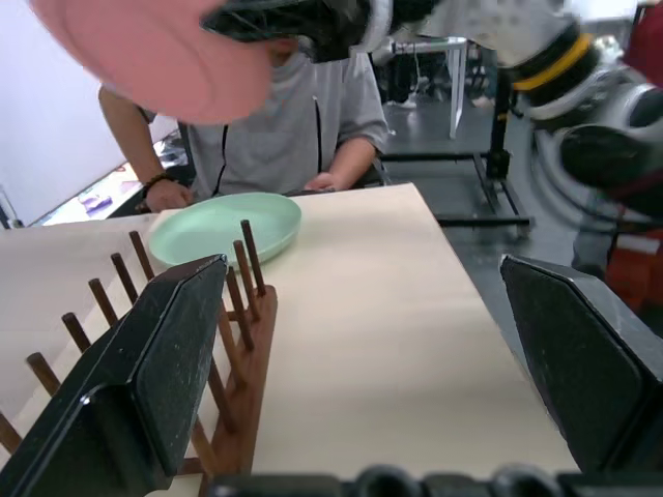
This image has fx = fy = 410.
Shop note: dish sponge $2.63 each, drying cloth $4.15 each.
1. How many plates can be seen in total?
There are two plates in view.
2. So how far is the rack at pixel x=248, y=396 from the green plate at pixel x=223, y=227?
approx. 30.9 cm
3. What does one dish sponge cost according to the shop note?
One dish sponge costs $2.63.
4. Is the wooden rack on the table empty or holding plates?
The wooden rack is empty.
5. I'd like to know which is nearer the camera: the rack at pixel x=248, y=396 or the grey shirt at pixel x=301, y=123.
the rack
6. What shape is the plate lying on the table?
It is round.
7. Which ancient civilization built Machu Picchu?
The Inca
